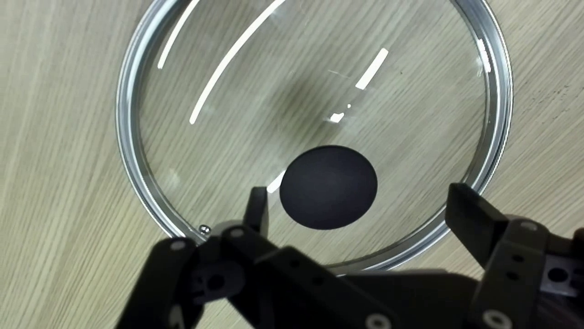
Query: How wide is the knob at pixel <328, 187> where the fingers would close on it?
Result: 5.7 centimetres.
